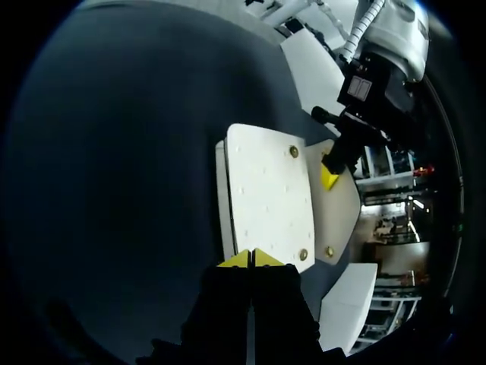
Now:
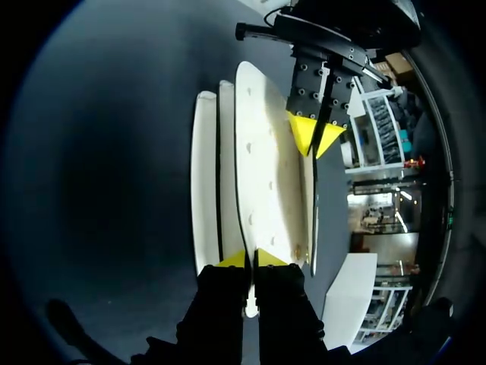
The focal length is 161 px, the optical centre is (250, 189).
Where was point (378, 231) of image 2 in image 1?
[391, 241]
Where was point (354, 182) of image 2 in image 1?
[365, 193]
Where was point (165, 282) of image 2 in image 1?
[177, 270]
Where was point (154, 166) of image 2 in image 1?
[172, 192]
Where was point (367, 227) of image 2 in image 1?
[380, 238]
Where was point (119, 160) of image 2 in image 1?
[148, 188]
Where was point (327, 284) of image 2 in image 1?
[324, 291]
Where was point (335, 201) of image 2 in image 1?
hidden
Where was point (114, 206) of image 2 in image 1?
[145, 218]
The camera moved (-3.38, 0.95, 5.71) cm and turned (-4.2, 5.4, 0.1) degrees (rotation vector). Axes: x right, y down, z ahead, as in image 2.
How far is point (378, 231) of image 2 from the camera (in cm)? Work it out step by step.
Match in image 1: (391, 241)
Lens distortion: too large to triangulate
Estimated depth ≈ 281.6 cm
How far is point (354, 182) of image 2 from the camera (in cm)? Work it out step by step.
Match in image 1: (365, 193)
Lens distortion: too large to triangulate
Estimated depth ≈ 216.6 cm
